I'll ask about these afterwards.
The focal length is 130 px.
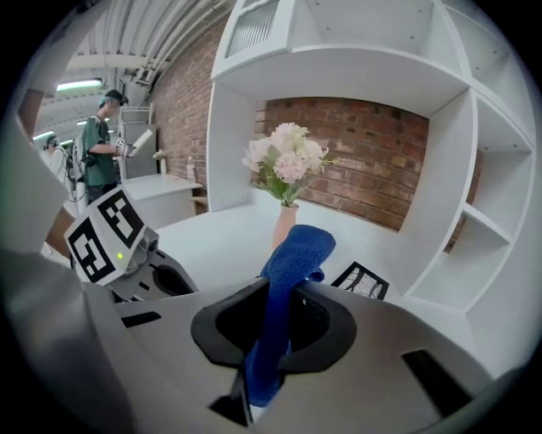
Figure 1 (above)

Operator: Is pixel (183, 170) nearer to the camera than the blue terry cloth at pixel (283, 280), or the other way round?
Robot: The blue terry cloth at pixel (283, 280).
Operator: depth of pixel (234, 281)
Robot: About 24 cm.
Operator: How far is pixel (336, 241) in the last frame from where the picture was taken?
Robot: About 43 cm.
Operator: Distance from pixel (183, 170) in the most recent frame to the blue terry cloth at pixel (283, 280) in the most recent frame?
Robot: About 155 cm.
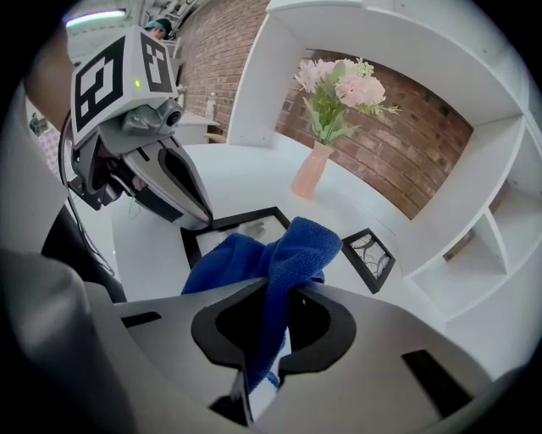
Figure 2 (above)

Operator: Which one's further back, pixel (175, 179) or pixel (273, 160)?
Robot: Pixel (273, 160).
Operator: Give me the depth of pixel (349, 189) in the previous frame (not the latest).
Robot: About 49 cm.
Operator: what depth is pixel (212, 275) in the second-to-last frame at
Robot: About 24 cm.
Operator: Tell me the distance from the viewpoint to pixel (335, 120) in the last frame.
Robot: About 19 cm.
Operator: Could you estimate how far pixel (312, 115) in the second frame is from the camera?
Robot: About 18 cm.
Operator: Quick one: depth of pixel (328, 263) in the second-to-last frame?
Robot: About 32 cm.
